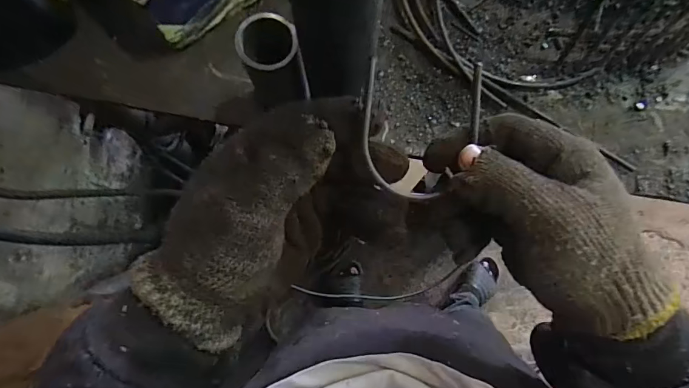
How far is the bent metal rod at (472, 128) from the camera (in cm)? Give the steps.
Edge pixels: (375, 56), (376, 185)
True span ≈ 6.7 cm
Apparent span = sqrt((376 - 375)^2 + (185 - 56)^2) = 129 px
Focal length ≈ 400 px
Distance = focal length * true span / apparent span = 400 * 6.7 / 129 = 20.8 cm
